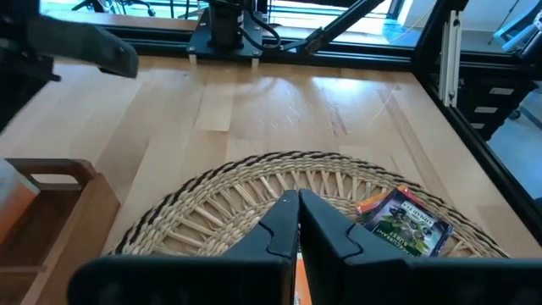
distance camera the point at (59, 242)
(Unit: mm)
The camera is 203 mm from the point at (59, 242).
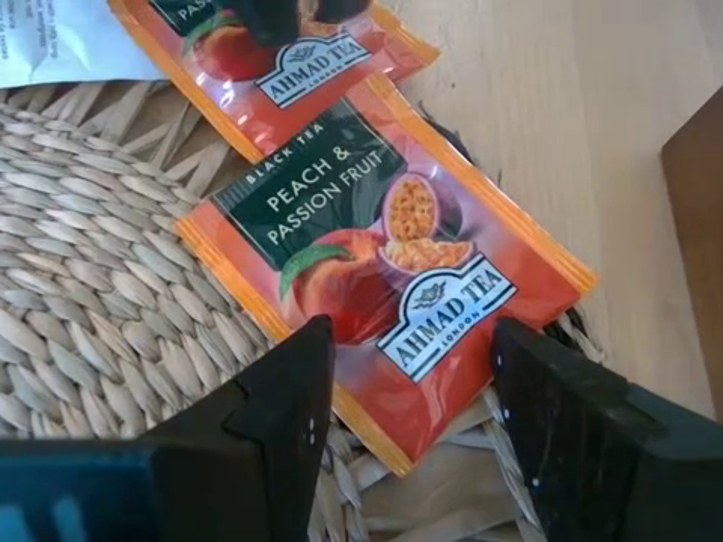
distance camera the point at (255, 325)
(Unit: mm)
The camera is 115 mm from the point at (255, 325).
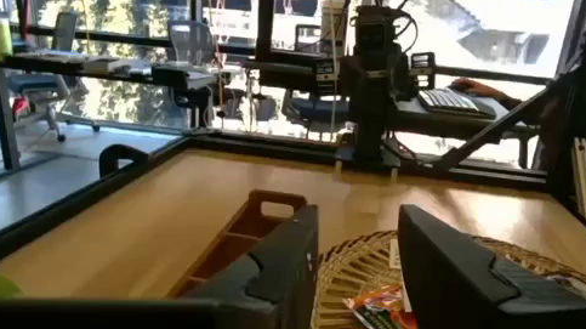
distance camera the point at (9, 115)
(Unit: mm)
The camera is 2869 mm from the point at (9, 115).
